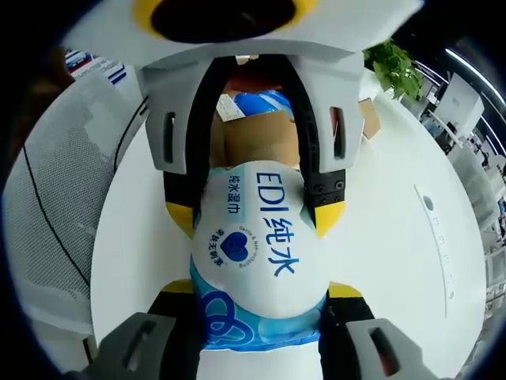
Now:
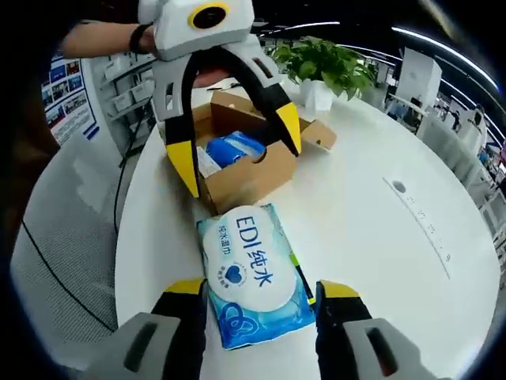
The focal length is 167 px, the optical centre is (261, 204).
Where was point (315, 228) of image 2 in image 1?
[343, 214]
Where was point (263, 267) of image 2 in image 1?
[286, 246]
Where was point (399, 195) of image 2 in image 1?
[426, 211]
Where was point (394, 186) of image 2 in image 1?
[424, 200]
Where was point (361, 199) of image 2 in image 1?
[394, 199]
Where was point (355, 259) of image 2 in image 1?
[378, 264]
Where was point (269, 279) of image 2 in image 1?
[291, 266]
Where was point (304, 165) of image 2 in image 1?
hidden
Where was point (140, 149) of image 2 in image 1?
hidden
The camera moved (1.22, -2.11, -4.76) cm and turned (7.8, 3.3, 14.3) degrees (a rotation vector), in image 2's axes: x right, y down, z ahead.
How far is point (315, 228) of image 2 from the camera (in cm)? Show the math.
Match in image 1: (343, 214)
Lens distortion: too large to triangulate
Depth by eye ~ 23.4 cm
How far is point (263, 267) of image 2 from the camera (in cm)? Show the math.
Match in image 1: (286, 246)
Lens distortion: small
Corrected for the turn = (286, 246) rotated by (-7.8, -3.3, -14.3) degrees = (290, 264)
Disparity in x = 290 - 263 = 27 px
Pixels from centre = 290 - 261 = 29 px
Depth = (focal length * move right - pixels from centre * move ahead) / disparity = (167 * 1.22 - 29 * (-4.76)) / 27 = (203.74 - (-138.04)) / 27 = 341.78 / 27 = 12.7 cm
